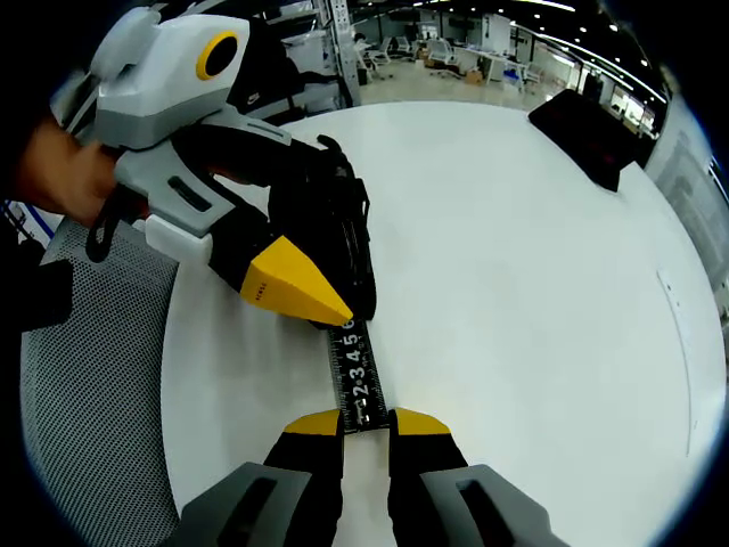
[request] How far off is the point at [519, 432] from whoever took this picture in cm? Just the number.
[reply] 10.8
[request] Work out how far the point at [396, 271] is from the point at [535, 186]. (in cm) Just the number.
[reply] 20.1
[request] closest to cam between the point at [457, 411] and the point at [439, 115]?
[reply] point at [457, 411]
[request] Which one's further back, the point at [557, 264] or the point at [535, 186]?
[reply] point at [535, 186]
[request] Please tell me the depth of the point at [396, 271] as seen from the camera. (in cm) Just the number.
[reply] 17.5
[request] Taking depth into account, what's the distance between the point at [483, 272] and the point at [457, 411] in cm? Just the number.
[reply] 10.0
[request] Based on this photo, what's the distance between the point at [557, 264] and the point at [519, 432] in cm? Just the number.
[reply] 13.8
